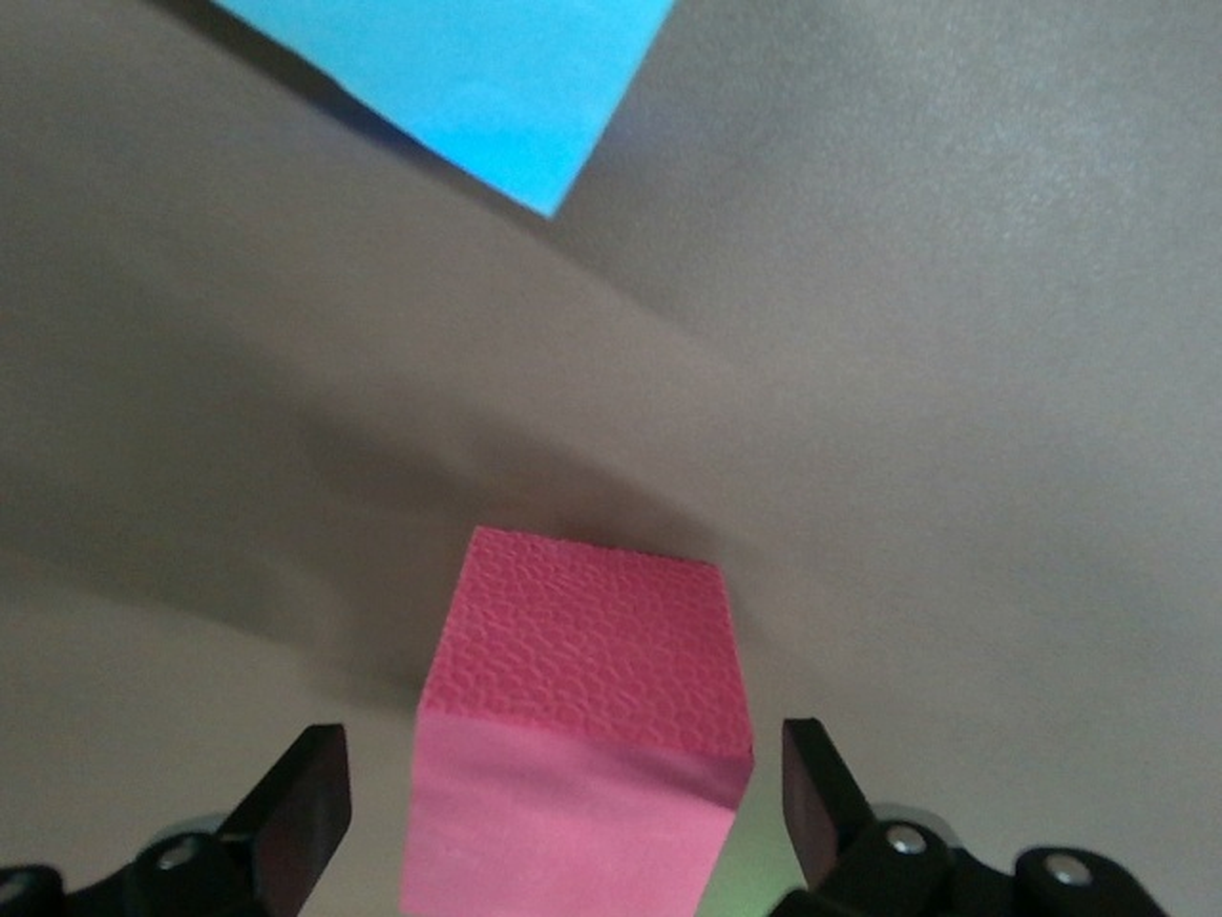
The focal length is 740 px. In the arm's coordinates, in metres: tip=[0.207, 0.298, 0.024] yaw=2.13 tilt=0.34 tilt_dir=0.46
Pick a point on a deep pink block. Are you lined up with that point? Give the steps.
Deep pink block: pixel (573, 767)
Going straight down, the gripper lands at: (567, 730)
Offset right in the picture ≈ 0.004 m
Offset up in the picture ≈ 0.023 m (as if seen from straight overhead; perspective puts the point's pixel below the landing spot)
Picture right, in the arm's axes = (cos(yaw), sin(yaw)) = (cos(2.13), sin(2.13)) = (-0.531, 0.848)
Picture up, in the arm's axes = (-sin(yaw), cos(yaw)) = (-0.848, -0.531)
Move = offset right · picture right + offset up · picture up = 0.004 · (-0.531, 0.848) + 0.023 · (-0.848, -0.531) = (-0.022, -0.009) m
Target = tip + move = (0.207, 0.298) + (-0.022, -0.009) = (0.185, 0.289) m
Length of the move = √((-0.022)² + (-0.009)²) = 0.024 m
Lined up (within 0.02 m)? 0.024 ≥ 0.02, so no
